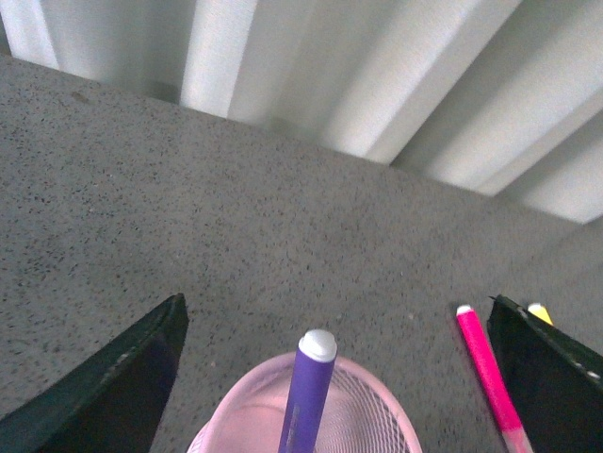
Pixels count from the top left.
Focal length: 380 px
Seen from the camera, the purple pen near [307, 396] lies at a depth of 14 cm.
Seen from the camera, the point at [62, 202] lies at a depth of 25 cm.
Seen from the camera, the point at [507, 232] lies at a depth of 45 cm.
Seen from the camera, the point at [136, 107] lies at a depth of 33 cm.
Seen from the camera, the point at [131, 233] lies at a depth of 26 cm.
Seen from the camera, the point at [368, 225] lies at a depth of 36 cm.
